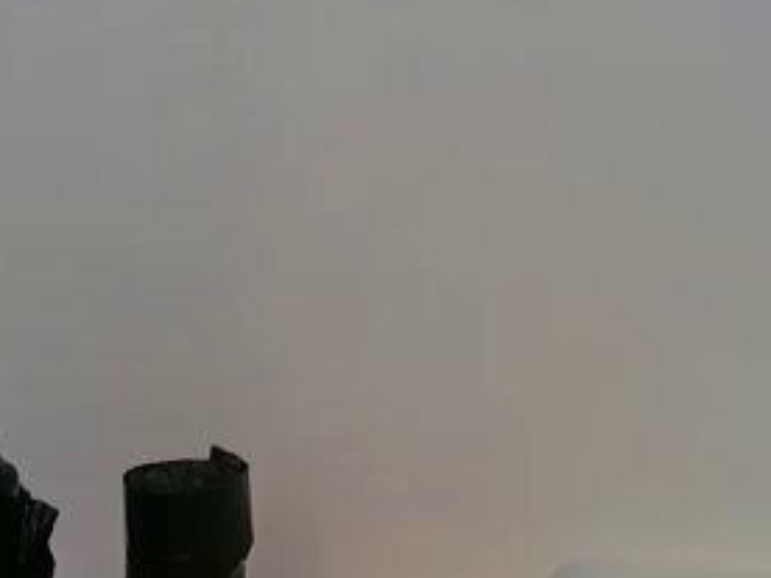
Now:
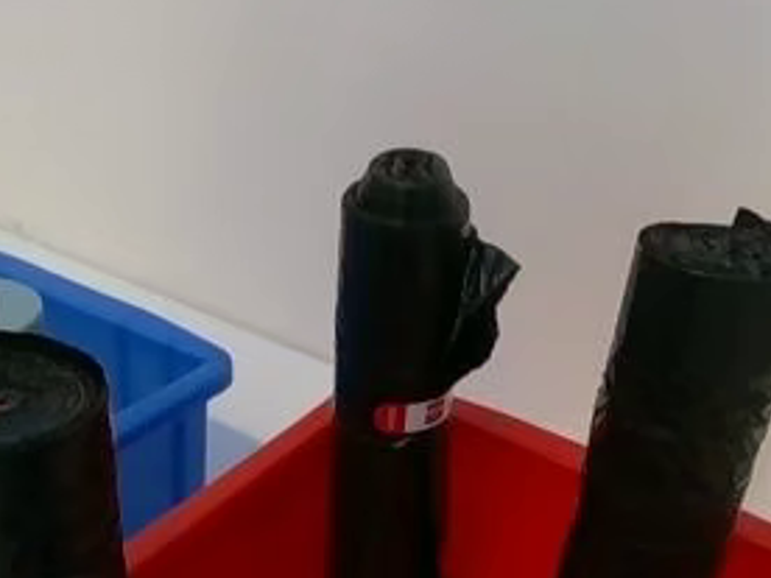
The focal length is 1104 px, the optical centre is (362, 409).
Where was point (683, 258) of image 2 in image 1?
[150, 485]
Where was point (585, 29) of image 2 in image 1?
[112, 337]
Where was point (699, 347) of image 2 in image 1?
[172, 541]
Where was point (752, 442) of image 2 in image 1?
out of view
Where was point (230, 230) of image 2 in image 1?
out of view
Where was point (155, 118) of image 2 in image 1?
out of view
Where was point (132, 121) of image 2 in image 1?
out of view
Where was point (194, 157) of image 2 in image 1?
out of view
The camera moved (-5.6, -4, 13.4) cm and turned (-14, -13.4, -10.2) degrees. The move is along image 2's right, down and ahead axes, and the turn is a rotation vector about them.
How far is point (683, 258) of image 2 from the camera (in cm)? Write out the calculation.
In image 1: (150, 485)
Lens distortion: small
Corrected for the turn = (150, 485) rotated by (14, 13.4, 10.2) degrees = (424, 198)
Parallax in x = 424 - 683 = -259 px
Pixels from centre = 424 - 362 = 62 px
Depth = (focal length · move right - pixels from centre · move ahead) / parallax = (1104 · (-5.6) - 62 · 13.4) / (-259) = (-6182.4 - 830.8) / (-259) = -7013.2 / (-259) = 27.1 cm
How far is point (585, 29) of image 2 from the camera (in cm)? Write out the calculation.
In image 1: (112, 337)
Lens distortion: small
Corrected for the turn = (112, 337) rotated by (14, 13.4, 10.2) degrees = (410, 39)
Parallax in x = 410 - 585 = -175 px
Pixels from centre = 410 - 362 = 48 px
Depth = (focal length · move right - pixels from centre · move ahead) / parallax = (1104 · (-5.6) - 48 · 13.4) / (-175) = (-6182.4 - 643.2) / (-175) = -6825.6 / (-175) = 39.0 cm
